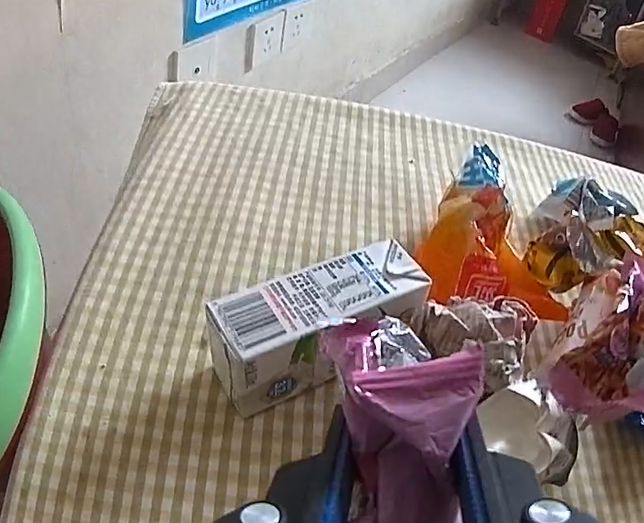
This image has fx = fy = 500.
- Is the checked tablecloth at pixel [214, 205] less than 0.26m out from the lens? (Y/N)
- N
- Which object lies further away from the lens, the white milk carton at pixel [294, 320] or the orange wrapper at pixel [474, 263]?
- The orange wrapper
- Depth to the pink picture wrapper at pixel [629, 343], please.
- 0.199m
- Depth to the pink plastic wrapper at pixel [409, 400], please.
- 0.097m
